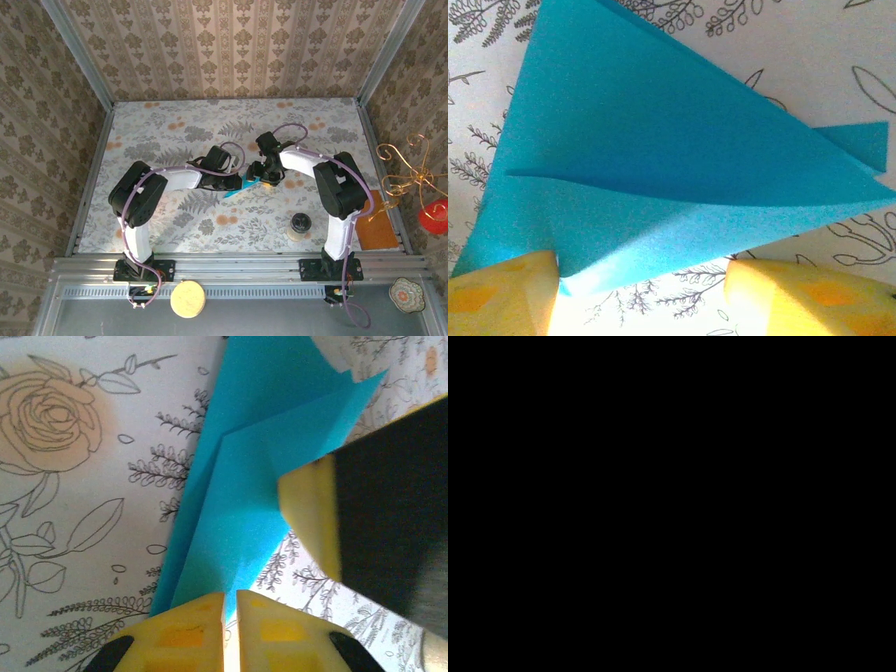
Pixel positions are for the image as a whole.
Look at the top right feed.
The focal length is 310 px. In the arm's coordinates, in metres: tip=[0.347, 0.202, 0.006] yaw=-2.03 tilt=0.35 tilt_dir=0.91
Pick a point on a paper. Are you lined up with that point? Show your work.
Paper: at (652, 139)
Spot straight below the gripper: (650, 264)
Error right in the picture ≈ 0.002 m
Error up in the picture ≈ 0.041 m
Picture right, in the arm's axes = (cos(yaw), sin(yaw)) = (cos(-2.03), sin(-2.03)) = (-0.443, -0.896)
Picture up, in the arm's axes = (-sin(yaw), cos(yaw)) = (0.896, -0.443)
Move = error right × picture right + error up × picture up = 0.002 × (-0.443, -0.896) + 0.041 × (0.896, -0.443) = (0.036, -0.020) m
Target = tip + move = (0.347, 0.202) + (0.036, -0.020) = (0.383, 0.182) m
Length of the move = √(0.036² + (-0.020)²) = 0.041 m
Lined up (within 0.02 m)? 0.041 ≥ 0.02, so no
